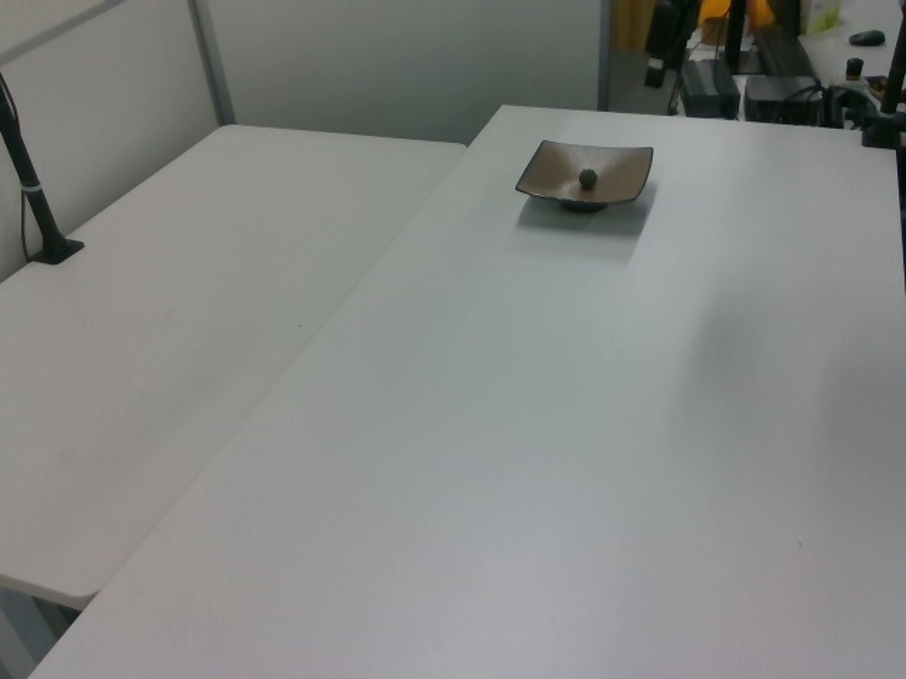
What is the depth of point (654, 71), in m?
1.064
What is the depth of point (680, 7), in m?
1.031
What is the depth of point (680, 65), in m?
1.144
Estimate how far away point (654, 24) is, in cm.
102.3
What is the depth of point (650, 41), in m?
1.032
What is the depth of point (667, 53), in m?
1.035
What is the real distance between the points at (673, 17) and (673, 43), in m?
0.045
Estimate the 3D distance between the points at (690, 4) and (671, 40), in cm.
6.1
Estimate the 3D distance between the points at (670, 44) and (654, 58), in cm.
2.4
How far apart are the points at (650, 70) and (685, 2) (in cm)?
8.7
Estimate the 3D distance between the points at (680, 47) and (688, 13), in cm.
8.8
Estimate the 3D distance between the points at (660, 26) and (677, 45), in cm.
12.4
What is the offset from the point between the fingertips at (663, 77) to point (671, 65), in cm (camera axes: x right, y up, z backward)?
1.9, 2.4, -3.1
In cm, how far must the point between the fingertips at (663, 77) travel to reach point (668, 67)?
4.4
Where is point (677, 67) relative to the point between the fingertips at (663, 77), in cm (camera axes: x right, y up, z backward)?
2.6, 2.2, -2.8
